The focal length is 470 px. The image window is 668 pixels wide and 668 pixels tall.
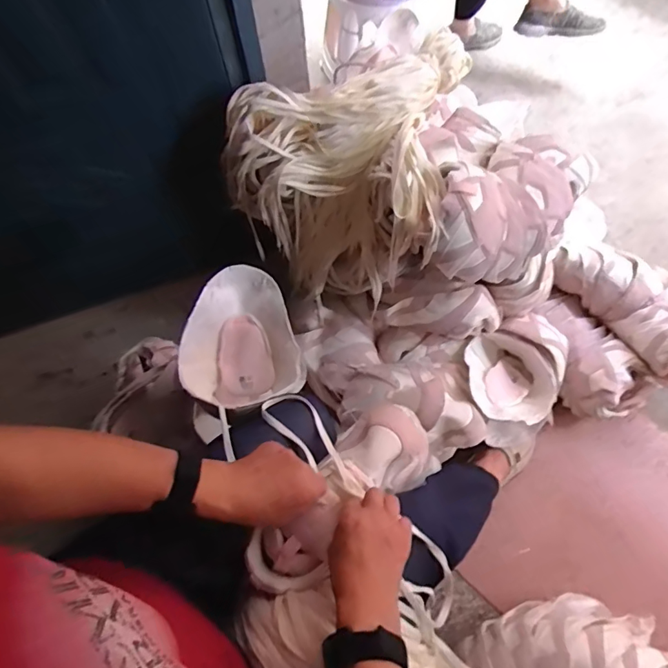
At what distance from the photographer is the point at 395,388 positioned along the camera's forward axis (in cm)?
79.2

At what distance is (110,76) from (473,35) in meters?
1.569

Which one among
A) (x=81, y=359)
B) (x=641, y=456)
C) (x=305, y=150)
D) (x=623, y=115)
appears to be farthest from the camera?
(x=623, y=115)

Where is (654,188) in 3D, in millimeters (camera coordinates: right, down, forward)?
(930, -422, 1369)

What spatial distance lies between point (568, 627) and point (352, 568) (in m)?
0.524

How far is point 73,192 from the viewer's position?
707mm

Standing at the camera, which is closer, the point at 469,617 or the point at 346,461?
the point at 346,461

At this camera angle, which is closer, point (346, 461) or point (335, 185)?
point (346, 461)

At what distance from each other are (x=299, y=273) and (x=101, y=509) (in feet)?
2.122

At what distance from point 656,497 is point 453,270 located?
641 millimetres

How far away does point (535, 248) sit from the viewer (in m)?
0.770

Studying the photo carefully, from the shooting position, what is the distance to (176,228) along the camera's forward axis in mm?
864

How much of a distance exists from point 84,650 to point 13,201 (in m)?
0.689

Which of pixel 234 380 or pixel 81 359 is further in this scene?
pixel 81 359

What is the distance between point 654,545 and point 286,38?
1175mm

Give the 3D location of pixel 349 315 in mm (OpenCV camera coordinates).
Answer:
(32, -39, 986)

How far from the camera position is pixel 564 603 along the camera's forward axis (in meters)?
0.787

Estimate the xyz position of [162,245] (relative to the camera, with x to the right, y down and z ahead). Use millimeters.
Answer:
(-326, -168, 895)

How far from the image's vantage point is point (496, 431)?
2.981 feet

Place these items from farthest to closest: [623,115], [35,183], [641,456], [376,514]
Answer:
[623,115] > [641,456] > [35,183] > [376,514]

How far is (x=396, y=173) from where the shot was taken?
2.276 feet

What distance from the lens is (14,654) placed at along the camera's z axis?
0.215 meters

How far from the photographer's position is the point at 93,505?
1.248ft
